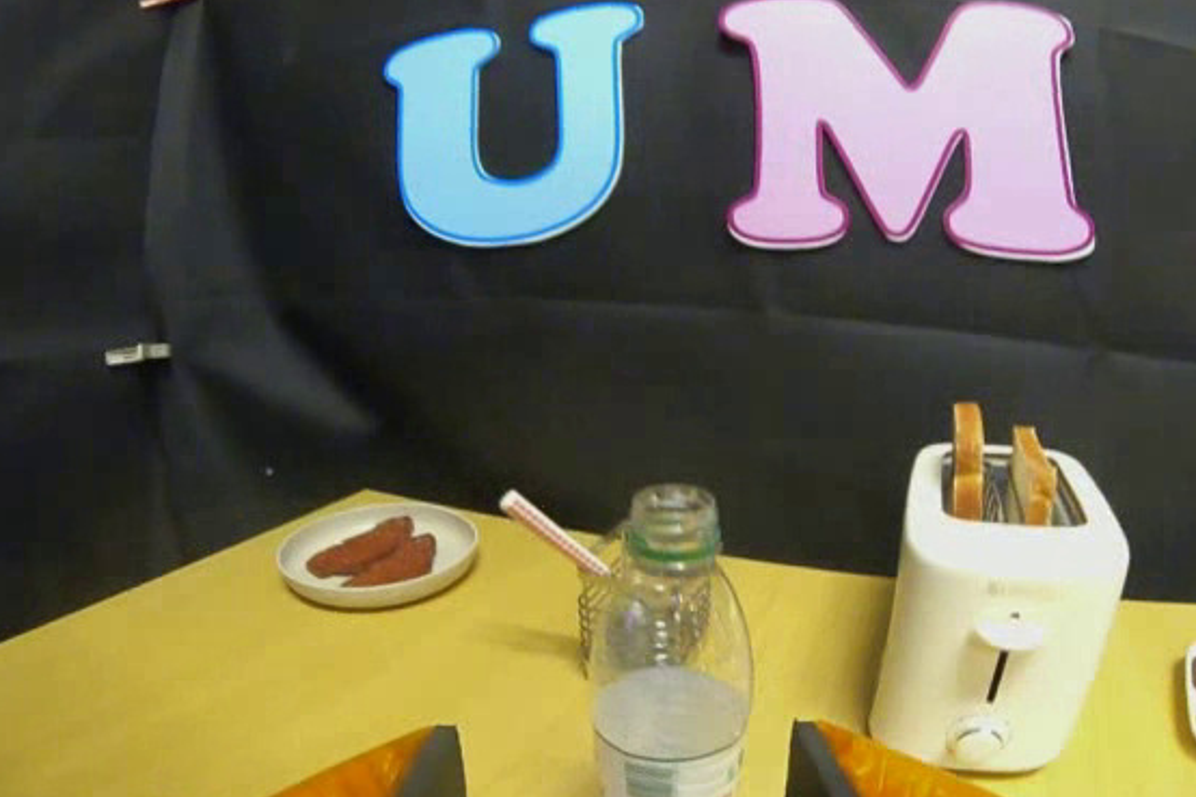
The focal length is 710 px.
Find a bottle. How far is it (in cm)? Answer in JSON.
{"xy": [672, 655], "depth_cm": 21.5}
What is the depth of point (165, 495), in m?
0.965
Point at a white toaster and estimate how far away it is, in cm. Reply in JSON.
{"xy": [1009, 586], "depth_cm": 28.9}
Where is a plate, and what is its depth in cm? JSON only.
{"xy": [432, 521], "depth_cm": 73.2}
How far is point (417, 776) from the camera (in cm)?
11.5
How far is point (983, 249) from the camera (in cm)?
54.8
